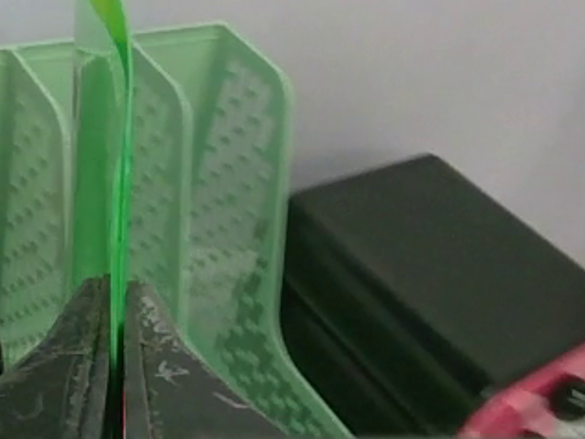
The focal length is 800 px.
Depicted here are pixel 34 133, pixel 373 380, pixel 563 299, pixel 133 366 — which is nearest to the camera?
pixel 133 366

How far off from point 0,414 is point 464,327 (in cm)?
46.0

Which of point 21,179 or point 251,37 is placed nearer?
point 21,179

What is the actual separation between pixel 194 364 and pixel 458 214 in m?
0.532

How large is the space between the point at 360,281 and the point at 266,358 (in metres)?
0.111

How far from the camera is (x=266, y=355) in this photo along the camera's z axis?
0.601 meters

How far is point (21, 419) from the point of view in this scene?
0.258 feet

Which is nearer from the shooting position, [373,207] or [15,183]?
[15,183]

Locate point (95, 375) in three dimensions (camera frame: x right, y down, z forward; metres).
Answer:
(-0.024, 0.019, 0.095)

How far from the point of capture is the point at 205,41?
1.849 ft

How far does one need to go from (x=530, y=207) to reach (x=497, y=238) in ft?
0.859

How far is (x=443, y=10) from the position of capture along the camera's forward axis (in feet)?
2.219

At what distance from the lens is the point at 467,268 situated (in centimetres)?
56.7

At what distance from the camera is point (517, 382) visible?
49.9 centimetres

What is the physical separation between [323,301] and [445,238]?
9.9 cm

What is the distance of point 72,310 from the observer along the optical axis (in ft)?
0.391

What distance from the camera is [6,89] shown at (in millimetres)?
476

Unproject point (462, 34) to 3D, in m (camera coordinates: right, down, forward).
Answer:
(0.136, -0.154, 0.695)

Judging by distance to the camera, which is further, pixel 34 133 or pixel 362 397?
pixel 362 397

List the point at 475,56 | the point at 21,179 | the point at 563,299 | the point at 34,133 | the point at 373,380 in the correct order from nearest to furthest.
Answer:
the point at 34,133 < the point at 21,179 < the point at 373,380 < the point at 563,299 < the point at 475,56

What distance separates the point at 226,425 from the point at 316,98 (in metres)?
0.634

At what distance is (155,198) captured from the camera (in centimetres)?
52.4

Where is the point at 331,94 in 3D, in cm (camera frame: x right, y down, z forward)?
(3.0, -10.8, 70.5)
